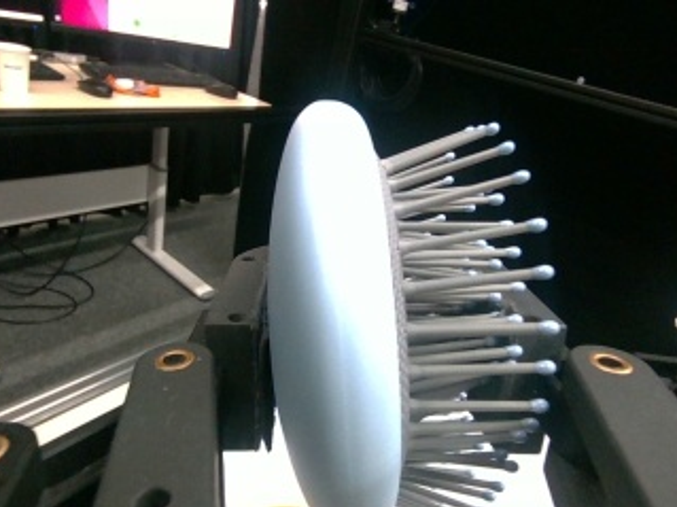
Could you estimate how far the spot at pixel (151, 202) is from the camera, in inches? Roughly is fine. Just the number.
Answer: 68
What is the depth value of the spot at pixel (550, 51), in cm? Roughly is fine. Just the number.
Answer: 118
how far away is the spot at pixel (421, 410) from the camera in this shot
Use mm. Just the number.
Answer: 78
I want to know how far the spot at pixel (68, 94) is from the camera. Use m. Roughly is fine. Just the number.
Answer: 1.05
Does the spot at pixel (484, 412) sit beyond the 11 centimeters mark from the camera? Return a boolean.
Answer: false
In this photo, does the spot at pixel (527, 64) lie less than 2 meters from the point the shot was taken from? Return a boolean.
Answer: true
